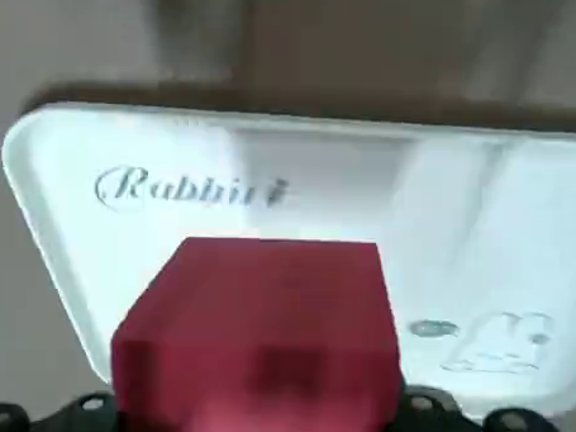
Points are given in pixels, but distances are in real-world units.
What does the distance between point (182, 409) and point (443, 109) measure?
136 millimetres

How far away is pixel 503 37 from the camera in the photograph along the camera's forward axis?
0.16 metres

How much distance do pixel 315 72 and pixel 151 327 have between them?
0.10m

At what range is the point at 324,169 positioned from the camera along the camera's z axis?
0.664 ft

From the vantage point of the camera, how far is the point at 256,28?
0.17 meters

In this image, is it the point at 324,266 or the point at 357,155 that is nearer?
the point at 324,266

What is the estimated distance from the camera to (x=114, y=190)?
21.8cm

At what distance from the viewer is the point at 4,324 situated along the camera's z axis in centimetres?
29.7

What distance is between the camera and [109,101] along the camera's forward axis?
0.622 feet

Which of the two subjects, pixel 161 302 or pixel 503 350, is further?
pixel 503 350

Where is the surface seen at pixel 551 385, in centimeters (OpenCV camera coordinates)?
(16.9, 10.9, 31.3)

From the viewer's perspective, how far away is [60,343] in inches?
12.12

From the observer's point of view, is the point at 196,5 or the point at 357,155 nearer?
the point at 196,5

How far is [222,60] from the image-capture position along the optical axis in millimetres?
175

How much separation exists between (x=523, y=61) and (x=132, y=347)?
15.6 cm

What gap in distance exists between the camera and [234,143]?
0.645ft

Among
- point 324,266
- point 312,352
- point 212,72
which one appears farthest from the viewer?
point 212,72

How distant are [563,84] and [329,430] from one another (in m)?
0.14

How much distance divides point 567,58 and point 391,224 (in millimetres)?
96

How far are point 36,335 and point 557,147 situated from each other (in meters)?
0.30

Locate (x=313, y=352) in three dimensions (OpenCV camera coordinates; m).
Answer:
(0.006, 0.033, 0.121)

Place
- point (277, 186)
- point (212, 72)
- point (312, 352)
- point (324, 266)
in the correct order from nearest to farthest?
point (312, 352), point (324, 266), point (212, 72), point (277, 186)

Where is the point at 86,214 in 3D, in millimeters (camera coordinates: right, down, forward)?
(-92, -1, 228)
